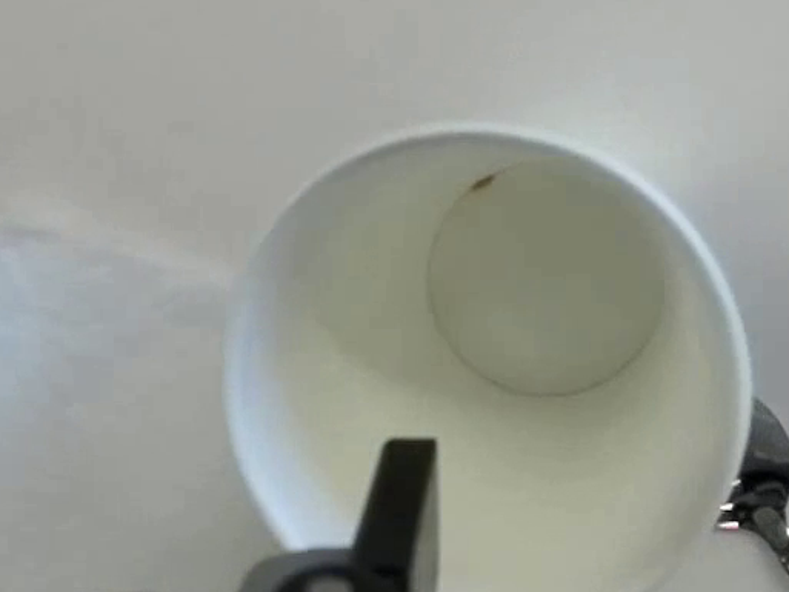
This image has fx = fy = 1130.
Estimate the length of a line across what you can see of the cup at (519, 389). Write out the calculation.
True size ≈ 9.1 cm
Opposite edges: (254, 257), (726, 493)
Size in pixels = sqrt((726 - 254)^2 + (493 - 257)^2) = 528 px
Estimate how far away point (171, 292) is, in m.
0.309
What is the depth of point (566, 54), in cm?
28.0
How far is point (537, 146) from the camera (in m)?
0.181
